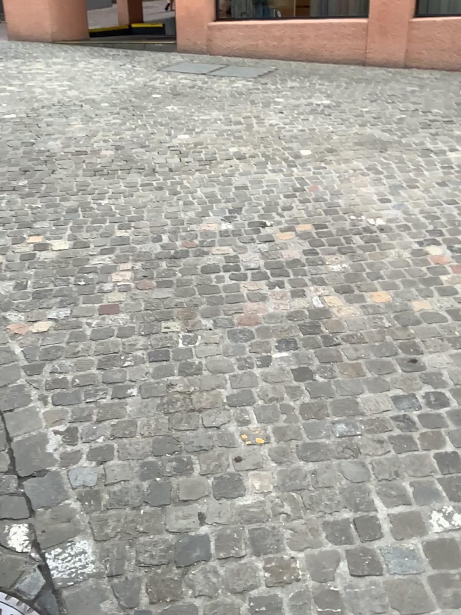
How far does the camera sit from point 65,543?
1808mm

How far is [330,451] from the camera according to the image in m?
2.08

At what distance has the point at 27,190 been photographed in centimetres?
432

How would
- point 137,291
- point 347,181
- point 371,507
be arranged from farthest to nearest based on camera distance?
point 347,181
point 137,291
point 371,507

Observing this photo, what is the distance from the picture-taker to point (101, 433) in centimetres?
219

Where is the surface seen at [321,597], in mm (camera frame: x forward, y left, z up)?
(1644, -231, -736)

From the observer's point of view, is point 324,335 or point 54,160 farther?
point 54,160

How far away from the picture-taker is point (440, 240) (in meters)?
3.43

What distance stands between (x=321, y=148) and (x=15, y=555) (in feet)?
12.9

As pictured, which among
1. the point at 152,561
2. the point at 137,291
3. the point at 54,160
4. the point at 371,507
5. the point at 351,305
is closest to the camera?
the point at 152,561

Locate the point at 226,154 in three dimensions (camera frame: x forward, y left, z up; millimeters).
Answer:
(4877, 33, 1196)

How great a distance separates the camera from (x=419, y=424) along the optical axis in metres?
2.17

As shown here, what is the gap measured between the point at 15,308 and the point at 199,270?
0.91 meters

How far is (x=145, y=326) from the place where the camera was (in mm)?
2776

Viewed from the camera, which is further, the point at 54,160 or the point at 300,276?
the point at 54,160

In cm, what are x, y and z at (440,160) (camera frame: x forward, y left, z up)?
(458, -154, 108)

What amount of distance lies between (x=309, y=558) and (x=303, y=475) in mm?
303

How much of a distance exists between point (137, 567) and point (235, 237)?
214 cm

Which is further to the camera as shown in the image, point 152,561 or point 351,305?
point 351,305

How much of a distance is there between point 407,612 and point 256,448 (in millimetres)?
681

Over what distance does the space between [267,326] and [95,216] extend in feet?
5.42

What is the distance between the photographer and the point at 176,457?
6.84 feet

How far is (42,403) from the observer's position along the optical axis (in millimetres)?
2333
